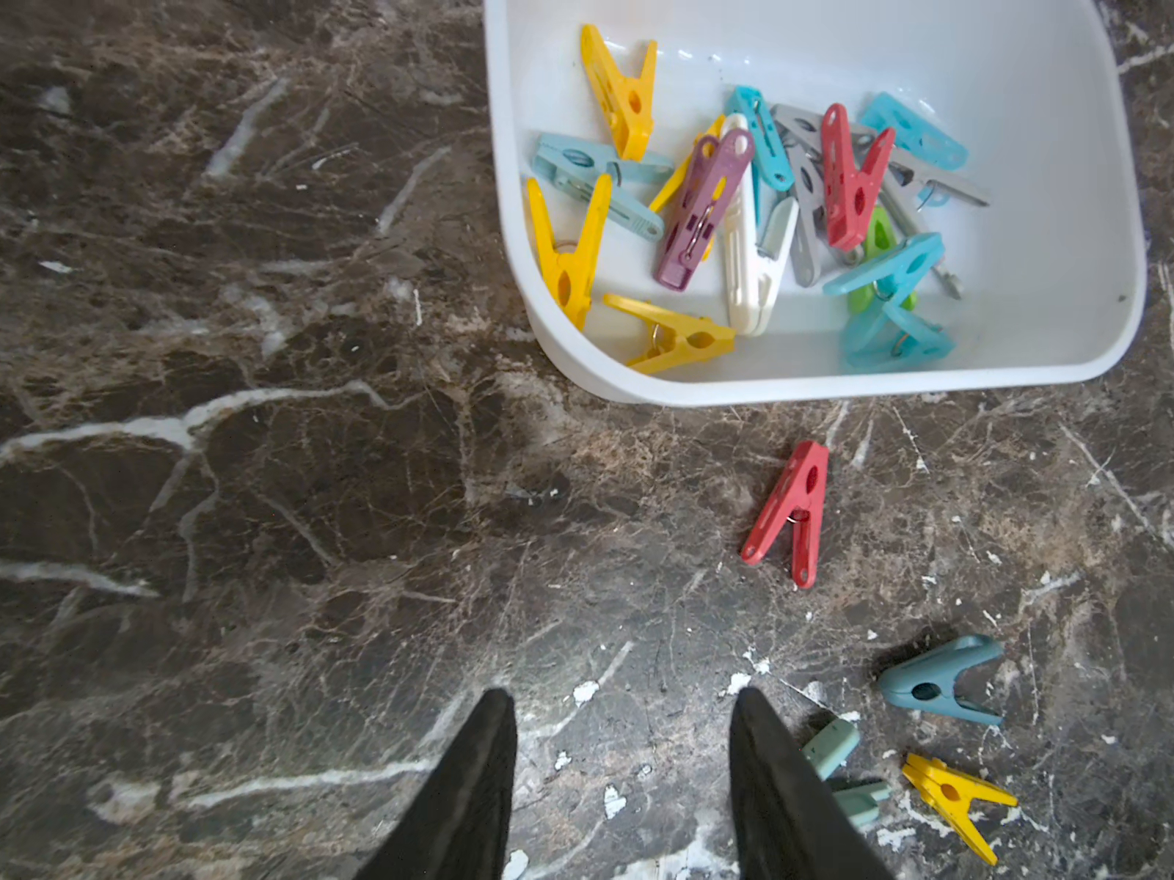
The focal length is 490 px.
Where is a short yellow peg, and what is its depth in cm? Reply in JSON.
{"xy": [947, 790], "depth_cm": 21.4}
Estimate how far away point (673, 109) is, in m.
0.209
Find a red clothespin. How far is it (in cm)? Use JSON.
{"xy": [796, 499], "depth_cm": 20.0}
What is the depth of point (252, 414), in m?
0.161
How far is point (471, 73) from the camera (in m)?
0.190
